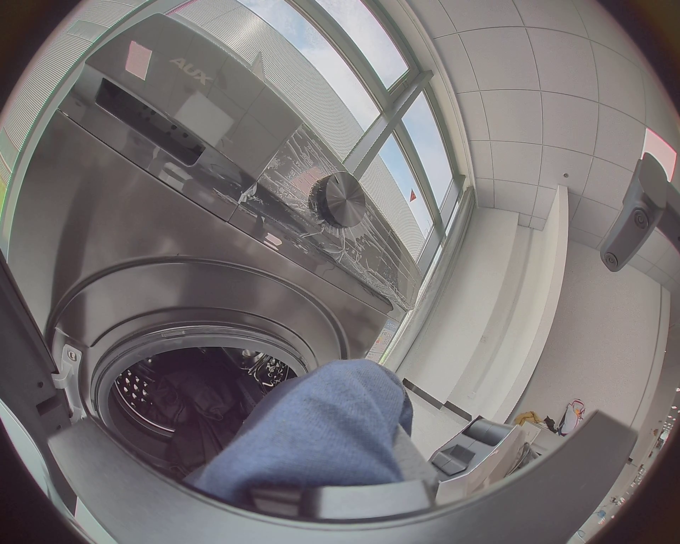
Euclidean distance the spot at (403,229) to the spot at (438,254) (centimetres) = 76.1
the spot at (355,258) camera distance (centimetres) = 22.1
the spot at (355,258)–the spot at (206,202) distance (centimetres) = 16.4
camera distance difference the spot at (438,254) vs the spot at (403,229) (centimetres) = 41.0
the spot at (206,202) depth estimate (centimetres) = 11.5
